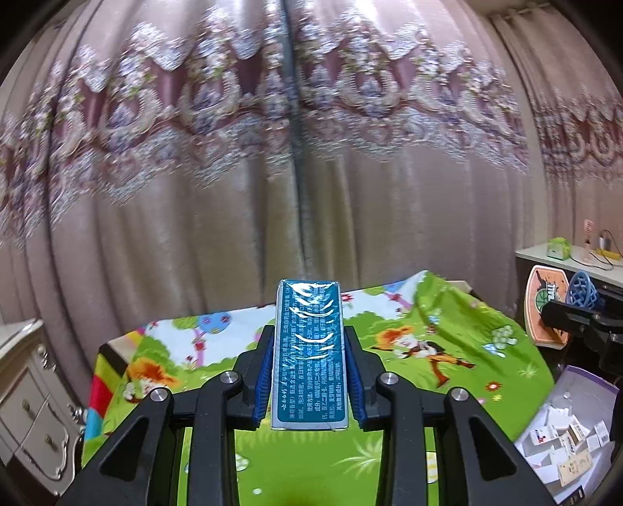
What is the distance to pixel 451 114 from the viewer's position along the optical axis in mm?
600

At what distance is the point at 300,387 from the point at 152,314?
27.00 inches

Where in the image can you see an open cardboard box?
(576, 428)

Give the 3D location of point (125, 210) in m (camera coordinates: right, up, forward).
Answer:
(-0.481, 0.151, 0.486)

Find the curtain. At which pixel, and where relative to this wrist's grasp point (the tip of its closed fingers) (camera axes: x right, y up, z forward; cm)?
(234, 195), offset (-19.4, 22.7, 46.2)

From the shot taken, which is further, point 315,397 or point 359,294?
point 359,294

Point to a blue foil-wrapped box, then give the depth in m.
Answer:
(308,350), 0.102 m

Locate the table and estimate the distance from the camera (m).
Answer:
(460,323), 0.495 m

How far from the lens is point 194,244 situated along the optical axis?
60.9cm

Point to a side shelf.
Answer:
(544, 256)

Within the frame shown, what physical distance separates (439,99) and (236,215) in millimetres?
796

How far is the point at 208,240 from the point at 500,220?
106.5cm

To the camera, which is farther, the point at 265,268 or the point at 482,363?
the point at 265,268

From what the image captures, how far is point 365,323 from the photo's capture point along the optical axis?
65.4 cm

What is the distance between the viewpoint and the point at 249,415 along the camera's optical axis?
67mm

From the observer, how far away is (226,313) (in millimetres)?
666

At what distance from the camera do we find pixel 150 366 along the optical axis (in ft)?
1.40

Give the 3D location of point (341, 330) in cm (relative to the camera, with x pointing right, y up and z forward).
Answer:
(1.6, -2.9, 10.8)

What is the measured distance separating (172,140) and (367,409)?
77.6cm

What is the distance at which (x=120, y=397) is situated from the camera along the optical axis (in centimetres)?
30.2

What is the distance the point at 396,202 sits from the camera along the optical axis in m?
0.71

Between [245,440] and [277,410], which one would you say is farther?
[245,440]
